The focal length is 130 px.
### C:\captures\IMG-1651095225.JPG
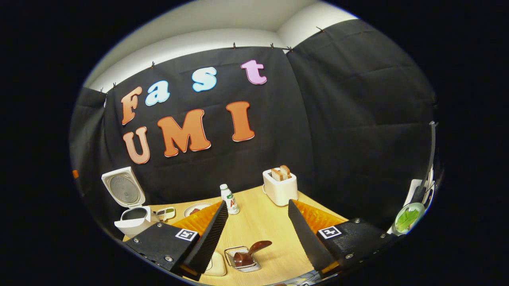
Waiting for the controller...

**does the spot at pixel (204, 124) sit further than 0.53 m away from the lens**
yes

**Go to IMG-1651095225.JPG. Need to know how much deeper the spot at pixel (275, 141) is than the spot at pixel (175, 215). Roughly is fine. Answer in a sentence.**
The spot at pixel (275, 141) is more remote from the camera than the spot at pixel (175, 215) by 0.39 m.

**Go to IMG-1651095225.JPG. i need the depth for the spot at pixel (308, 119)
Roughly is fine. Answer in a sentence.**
The spot at pixel (308, 119) has a depth from the camera of 0.91 m.

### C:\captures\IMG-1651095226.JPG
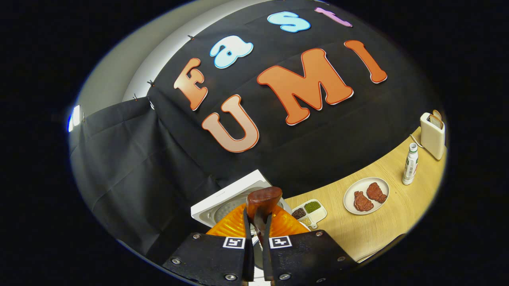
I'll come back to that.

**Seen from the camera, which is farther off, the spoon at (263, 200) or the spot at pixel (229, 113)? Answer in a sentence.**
Checking the spoon at (263, 200) against the spot at pixel (229, 113), the farther from the camera turns out to be the spot at pixel (229, 113).

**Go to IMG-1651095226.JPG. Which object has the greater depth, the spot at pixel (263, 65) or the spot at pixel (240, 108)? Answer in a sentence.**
Of the spot at pixel (263, 65) and the spot at pixel (240, 108), the one with the larger depth is the spot at pixel (240, 108).

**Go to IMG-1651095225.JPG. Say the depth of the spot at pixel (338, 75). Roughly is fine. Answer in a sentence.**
Seen from the camera, the spot at pixel (338, 75) lies at a depth of 0.57 m.

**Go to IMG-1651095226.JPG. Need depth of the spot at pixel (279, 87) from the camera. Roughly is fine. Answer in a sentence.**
In camera coordinates, the spot at pixel (279, 87) has a depth of 0.50 m.

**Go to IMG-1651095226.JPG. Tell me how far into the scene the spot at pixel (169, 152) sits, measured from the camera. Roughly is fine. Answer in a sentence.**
Relative to the camera, the spot at pixel (169, 152) sits at a depth of 0.73 m.

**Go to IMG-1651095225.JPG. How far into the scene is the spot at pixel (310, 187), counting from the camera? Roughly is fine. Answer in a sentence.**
The spot at pixel (310, 187) lies at roughly 0.97 m from the camera.

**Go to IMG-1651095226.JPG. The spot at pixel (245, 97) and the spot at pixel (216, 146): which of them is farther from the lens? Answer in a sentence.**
Looking at the spot at pixel (245, 97) and the spot at pixel (216, 146), the one further back is the spot at pixel (216, 146).

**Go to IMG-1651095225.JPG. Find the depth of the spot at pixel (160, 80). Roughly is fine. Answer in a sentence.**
The spot at pixel (160, 80) is at a depth of 0.68 m.

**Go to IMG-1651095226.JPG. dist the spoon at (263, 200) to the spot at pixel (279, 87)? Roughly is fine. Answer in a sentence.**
As the crow flies, the spoon at (263, 200) to the spot at pixel (279, 87) is 0.54 m.

